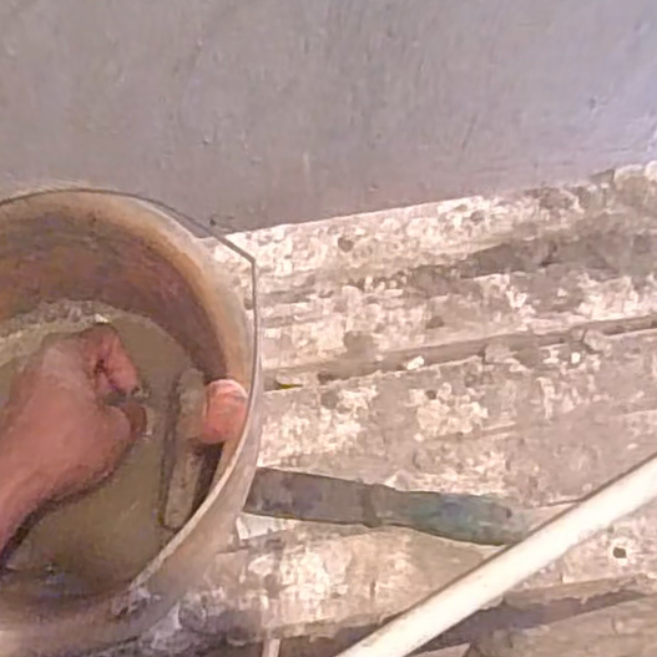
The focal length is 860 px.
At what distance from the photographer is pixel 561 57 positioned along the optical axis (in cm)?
122.2

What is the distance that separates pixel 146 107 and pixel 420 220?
0.572 meters

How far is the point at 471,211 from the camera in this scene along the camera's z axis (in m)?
0.696

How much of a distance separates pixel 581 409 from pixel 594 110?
83.8 centimetres

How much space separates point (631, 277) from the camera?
67.7 centimetres

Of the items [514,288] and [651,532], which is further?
[514,288]

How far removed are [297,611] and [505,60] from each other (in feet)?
2.896

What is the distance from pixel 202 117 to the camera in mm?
1169

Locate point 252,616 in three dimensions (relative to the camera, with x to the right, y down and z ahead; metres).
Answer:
(-0.051, 0.191, 0.552)

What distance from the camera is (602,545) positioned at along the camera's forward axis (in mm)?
582

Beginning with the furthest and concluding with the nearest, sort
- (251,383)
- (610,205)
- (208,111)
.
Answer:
(208,111), (610,205), (251,383)

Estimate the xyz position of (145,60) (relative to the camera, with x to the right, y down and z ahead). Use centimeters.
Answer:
(-22.6, -32.4, 105.6)

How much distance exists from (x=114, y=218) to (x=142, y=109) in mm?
693

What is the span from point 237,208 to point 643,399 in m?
0.831

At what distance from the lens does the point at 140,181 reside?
123.5 centimetres

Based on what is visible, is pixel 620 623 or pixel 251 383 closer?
pixel 251 383

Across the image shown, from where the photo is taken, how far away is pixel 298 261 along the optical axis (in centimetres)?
67.3

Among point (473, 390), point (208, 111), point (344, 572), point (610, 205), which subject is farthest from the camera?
point (208, 111)

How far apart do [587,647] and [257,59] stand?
78.3cm

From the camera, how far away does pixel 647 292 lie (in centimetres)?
67.3

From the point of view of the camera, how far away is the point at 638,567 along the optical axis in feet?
1.899

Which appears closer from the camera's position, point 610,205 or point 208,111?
point 610,205

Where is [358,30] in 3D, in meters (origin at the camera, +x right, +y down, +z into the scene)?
(0.033, -0.364, 1.095)
